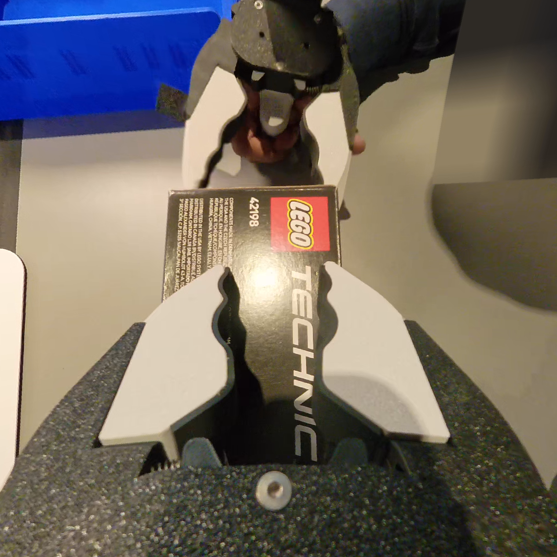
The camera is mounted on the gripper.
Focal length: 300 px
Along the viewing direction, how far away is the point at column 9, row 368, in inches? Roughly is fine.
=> 11 in
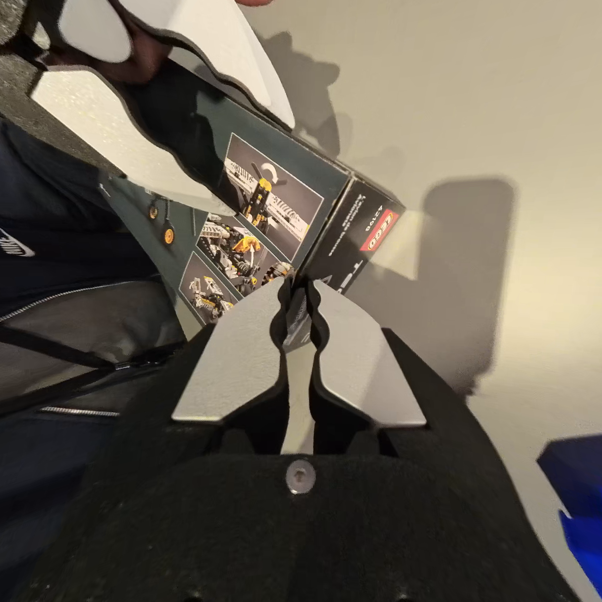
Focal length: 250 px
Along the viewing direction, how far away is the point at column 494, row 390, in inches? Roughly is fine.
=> 6 in
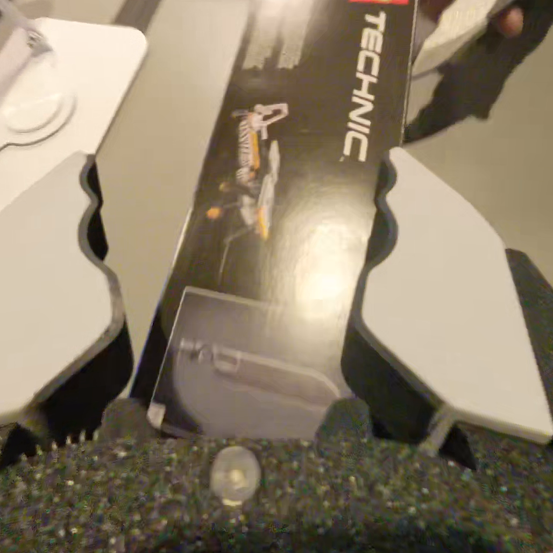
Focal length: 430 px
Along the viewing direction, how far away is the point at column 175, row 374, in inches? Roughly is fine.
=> 7 in
